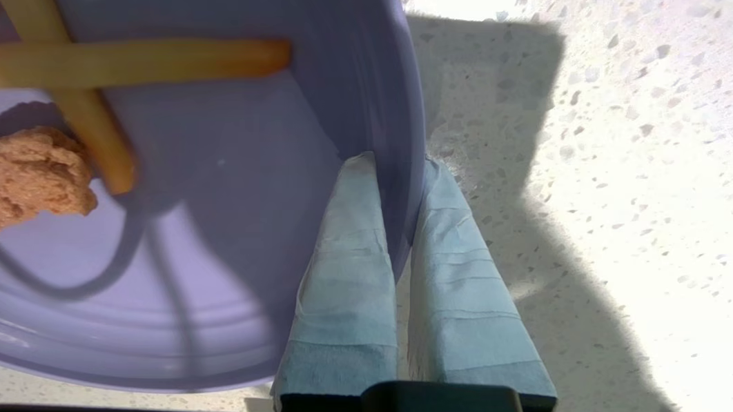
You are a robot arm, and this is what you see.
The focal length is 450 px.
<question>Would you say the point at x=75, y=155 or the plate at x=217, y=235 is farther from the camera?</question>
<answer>the plate at x=217, y=235</answer>
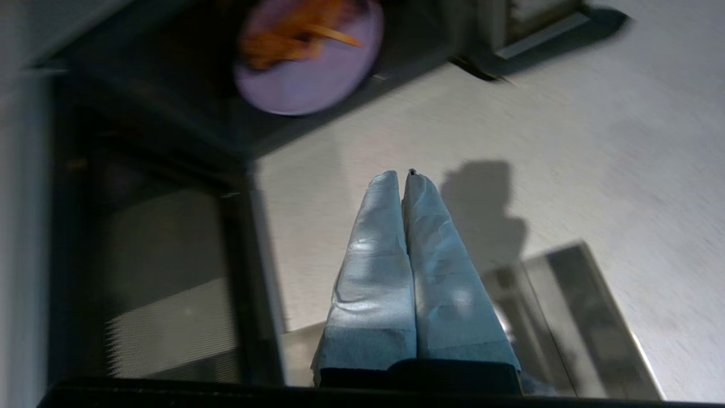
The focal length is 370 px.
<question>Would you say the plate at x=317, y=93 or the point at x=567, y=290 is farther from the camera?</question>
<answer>the plate at x=317, y=93</answer>
